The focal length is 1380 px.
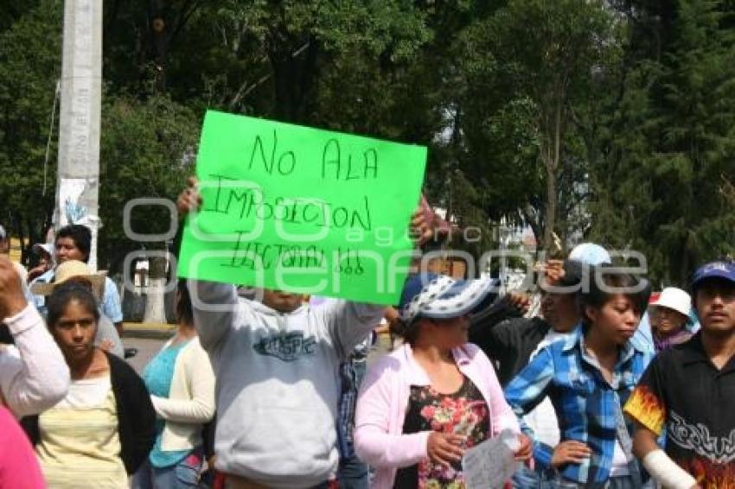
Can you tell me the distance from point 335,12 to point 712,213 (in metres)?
12.1

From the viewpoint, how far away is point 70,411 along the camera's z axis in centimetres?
504

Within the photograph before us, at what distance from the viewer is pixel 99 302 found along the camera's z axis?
637 cm

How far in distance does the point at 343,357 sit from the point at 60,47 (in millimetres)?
23305

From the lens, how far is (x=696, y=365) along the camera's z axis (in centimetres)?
436

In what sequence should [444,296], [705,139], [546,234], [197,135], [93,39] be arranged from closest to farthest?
[444,296]
[93,39]
[197,135]
[705,139]
[546,234]

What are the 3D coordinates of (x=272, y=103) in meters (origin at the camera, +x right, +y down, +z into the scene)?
(-2.47, -3.69, 36.12)

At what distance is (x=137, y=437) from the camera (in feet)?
17.0

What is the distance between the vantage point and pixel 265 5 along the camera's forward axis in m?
28.8

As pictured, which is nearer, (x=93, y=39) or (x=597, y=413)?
(x=597, y=413)

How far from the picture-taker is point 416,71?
1443 inches

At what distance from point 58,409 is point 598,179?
3423 cm

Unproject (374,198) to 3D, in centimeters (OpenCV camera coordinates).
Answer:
(3, -16, 471)

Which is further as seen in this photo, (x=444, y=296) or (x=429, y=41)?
(x=429, y=41)

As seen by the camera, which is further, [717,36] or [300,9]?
[717,36]

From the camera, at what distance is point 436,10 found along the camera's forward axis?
3431cm

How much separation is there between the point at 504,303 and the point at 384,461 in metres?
1.67

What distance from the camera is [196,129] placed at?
2806 centimetres

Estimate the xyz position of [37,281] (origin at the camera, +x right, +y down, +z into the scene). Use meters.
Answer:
(-1.85, 0.21, 7.79)

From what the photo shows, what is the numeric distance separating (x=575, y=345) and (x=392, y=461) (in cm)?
89

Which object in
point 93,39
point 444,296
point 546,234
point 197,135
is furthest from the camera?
point 546,234

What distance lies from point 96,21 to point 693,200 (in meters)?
24.5

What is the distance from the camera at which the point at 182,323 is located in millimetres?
6312
